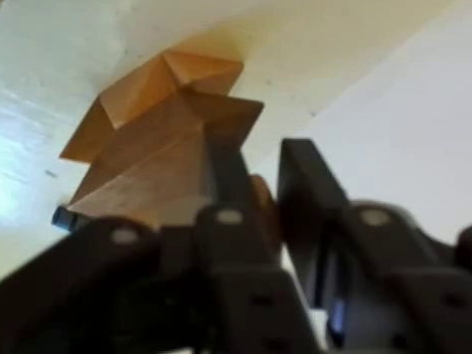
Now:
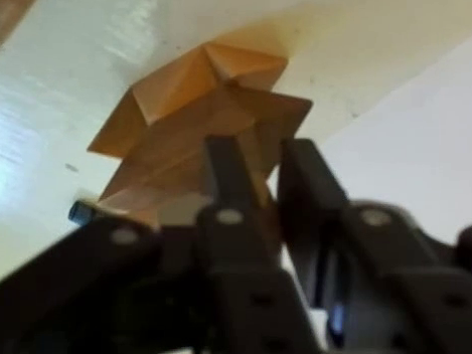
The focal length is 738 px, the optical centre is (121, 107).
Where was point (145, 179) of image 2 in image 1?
[109, 184]
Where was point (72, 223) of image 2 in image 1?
[57, 227]
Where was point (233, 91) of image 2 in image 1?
[188, 96]
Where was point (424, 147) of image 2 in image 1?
[382, 142]
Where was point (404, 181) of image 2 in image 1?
[367, 175]
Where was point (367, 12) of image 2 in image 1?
[313, 16]
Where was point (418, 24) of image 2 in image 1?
[362, 26]
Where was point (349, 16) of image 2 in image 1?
[297, 21]
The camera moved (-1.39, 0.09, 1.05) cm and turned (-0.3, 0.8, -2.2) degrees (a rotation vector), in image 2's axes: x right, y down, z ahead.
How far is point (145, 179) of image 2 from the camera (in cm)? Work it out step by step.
Same point in image 1: (109, 184)
Lens distortion: small
With the camera's turn undone = (109, 184) rotated by (0.3, -0.8, 2.2) degrees = (96, 179)
Disparity in x = 96 − 145 = -49 px
Pixels from centre = 96 − 121 = -25 px
Depth = (focal length × move right − pixels from centre × move ahead) / disparity = (738 × (-1.39) − (-25) × 1.05) / (-49) = (-1025.82 − (-26.25)) / (-49) = -999.57 / (-49) = 20.4 cm
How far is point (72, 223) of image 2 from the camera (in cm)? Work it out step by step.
Same point in image 1: (57, 227)
Lens distortion: small
With the camera's turn undone = (57, 227) rotated by (0.3, -0.8, 2.2) degrees = (42, 220)
Disparity in x = 42 − 72 = -30 px
Pixels from centre = 42 − 121 = -79 px
Depth = (focal length × move right − pixels from centre × move ahead) / disparity = (738 × (-1.39) − (-79) × 1.05) / (-30) = (-1025.82 − (-82.95)) / (-30) = -942.87 / (-30) = 31.4 cm
